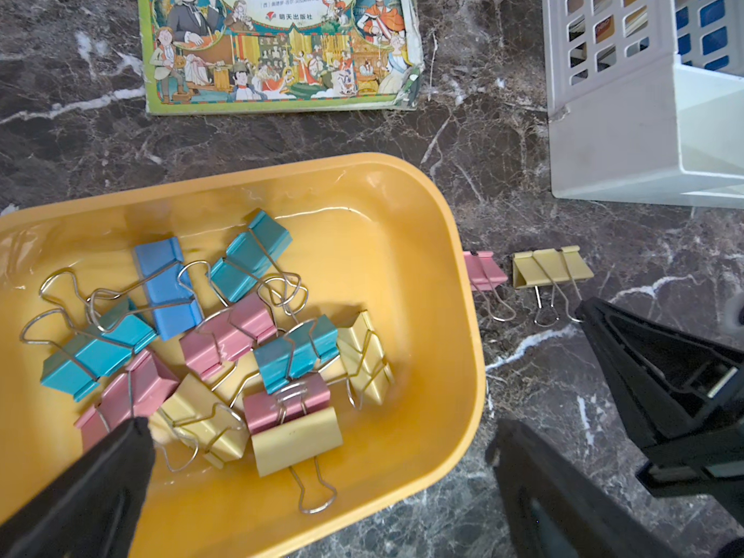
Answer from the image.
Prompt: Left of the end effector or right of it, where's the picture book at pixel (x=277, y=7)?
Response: Pretty sure it's left.

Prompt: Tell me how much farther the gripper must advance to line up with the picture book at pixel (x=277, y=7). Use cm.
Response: I'd say 21.8 cm.

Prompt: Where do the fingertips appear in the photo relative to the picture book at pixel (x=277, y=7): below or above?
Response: In the photo, the fingertips are below the picture book at pixel (x=277, y=7).

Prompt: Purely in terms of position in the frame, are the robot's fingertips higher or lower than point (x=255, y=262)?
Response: The robot's fingertips are lower in the frame.

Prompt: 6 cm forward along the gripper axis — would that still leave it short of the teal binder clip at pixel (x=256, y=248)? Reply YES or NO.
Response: YES.

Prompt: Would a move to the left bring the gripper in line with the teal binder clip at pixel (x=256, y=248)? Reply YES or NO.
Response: YES.

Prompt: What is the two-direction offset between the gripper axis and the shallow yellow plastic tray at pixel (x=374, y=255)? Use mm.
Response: Move the gripper 37 mm to the right and 39 mm down.

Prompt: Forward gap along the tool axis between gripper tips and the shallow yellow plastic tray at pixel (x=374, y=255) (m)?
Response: Looks like 0.156 m.

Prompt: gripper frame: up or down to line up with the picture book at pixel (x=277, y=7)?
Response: In gripper coordinates, pointing straight at the picture book at pixel (x=277, y=7) requires the gripper to move up.

